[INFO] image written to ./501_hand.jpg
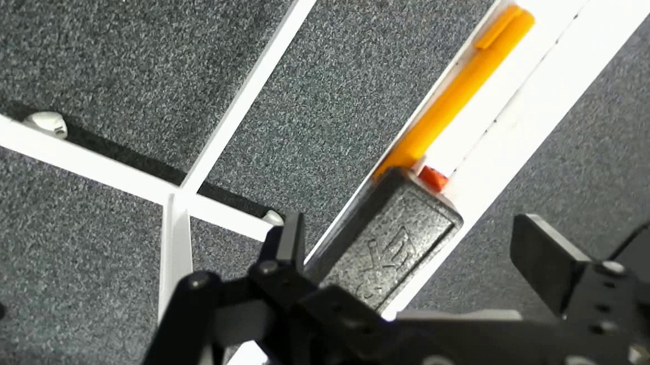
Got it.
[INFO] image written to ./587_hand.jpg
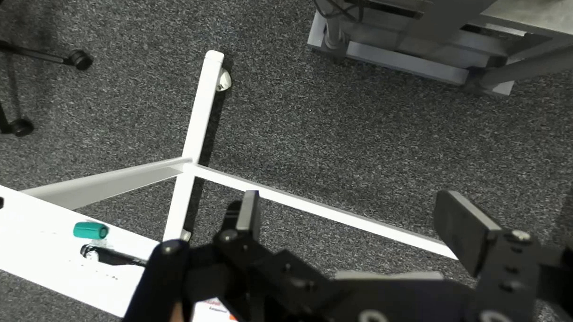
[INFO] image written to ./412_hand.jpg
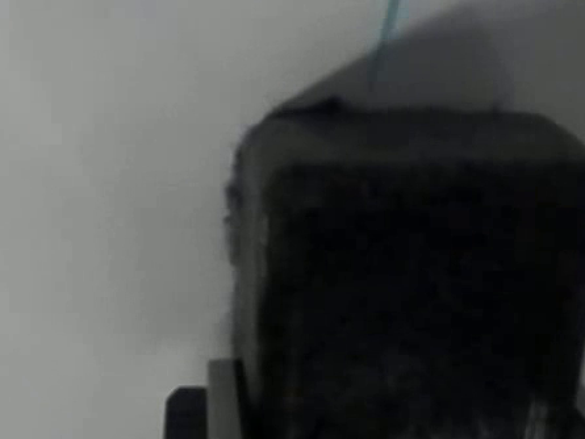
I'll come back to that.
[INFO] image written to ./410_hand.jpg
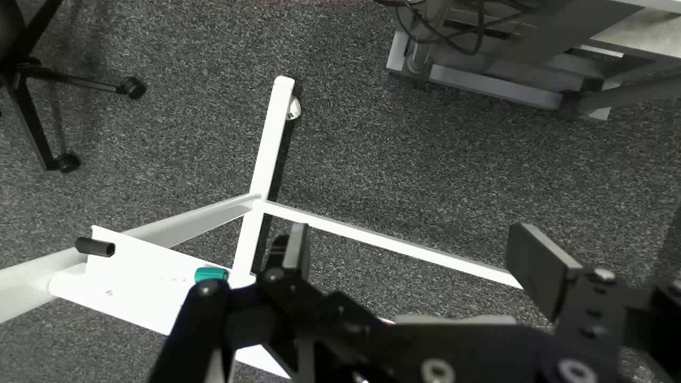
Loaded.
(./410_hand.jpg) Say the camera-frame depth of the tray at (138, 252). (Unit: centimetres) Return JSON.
{"value_cm": 43.3}
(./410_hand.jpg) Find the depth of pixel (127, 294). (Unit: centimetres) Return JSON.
{"value_cm": 43.1}
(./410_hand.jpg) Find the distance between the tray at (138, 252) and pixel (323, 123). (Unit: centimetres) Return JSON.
{"value_cm": 80.9}
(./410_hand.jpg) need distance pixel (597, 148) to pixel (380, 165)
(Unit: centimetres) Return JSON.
{"value_cm": 62.1}
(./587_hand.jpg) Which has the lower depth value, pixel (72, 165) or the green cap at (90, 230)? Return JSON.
{"value": "green cap at (90, 230)"}
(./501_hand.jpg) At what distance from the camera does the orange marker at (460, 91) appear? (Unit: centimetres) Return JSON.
{"value_cm": 23.7}
